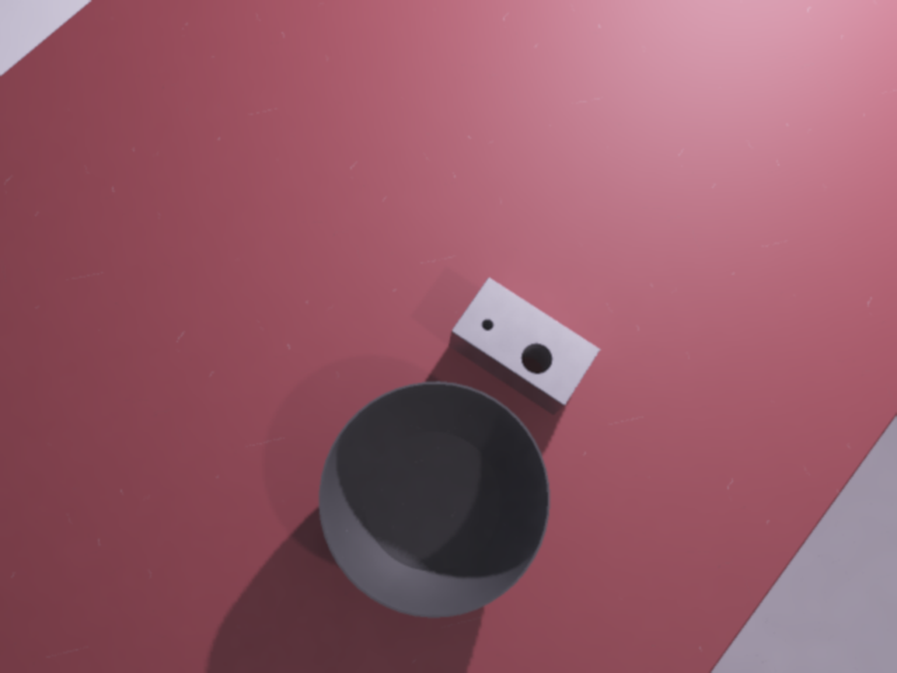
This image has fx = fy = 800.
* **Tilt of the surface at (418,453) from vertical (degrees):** 90 degrees
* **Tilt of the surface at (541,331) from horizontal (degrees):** 0 degrees
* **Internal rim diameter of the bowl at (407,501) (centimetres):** 13.5 centimeters
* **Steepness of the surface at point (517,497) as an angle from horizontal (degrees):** 58 degrees
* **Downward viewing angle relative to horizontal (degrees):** 75 degrees
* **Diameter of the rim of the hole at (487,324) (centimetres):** 0.8 centimeters
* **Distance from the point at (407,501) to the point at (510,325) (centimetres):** 13.5 centimeters
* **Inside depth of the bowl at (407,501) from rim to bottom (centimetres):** 5.6 centimeters
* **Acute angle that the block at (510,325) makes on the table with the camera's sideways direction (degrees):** 34 degrees
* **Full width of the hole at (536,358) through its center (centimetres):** 2.1 centimeters
